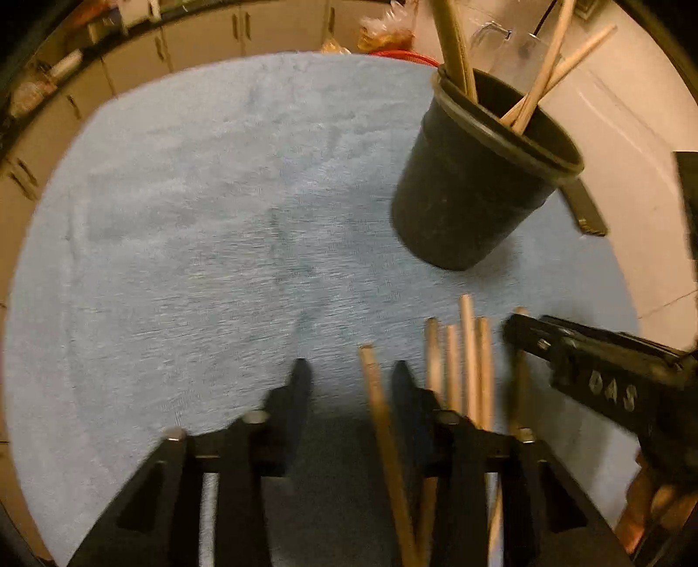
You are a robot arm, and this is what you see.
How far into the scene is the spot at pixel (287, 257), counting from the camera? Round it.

0.14 metres

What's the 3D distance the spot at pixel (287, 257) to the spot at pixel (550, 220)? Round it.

0.23 metres

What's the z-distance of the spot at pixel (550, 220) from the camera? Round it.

0.19 metres

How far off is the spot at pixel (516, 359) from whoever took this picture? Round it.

0.14 metres

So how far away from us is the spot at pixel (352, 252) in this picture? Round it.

0.15 metres

